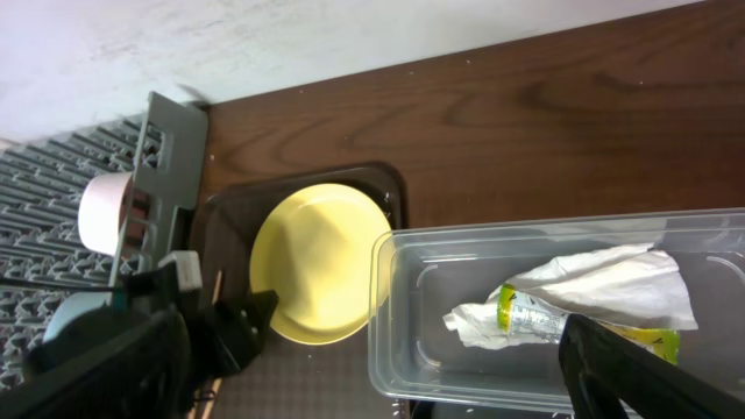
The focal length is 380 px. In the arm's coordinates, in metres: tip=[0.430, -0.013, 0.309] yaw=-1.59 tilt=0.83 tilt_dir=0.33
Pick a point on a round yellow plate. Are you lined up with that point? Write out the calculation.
Round yellow plate: pixel (321, 231)
Where the gripper would land, going straight down: (479, 343)
Error right in the image: about -0.177 m
Error up in the image: about 0.128 m
Image right, in the arm's axes = (cos(yaw), sin(yaw)) = (cos(-1.59), sin(-1.59)) = (-0.019, -1.000)
Image up, in the arm's axes = (-sin(yaw), cos(yaw)) = (1.000, -0.019)
Move = error right * image right + error up * image up = -0.177 * (-0.019, -1.000) + 0.128 * (1.000, -0.019) = (0.131, 0.175) m
New position = tip + move = (0.430, -0.013) + (0.131, 0.175) = (0.561, 0.162) m
Distance to move = sqrt(0.131^2 + 0.175^2) = 0.219 m
Lined up (within 0.02 m)? 0.219 >= 0.02, so no
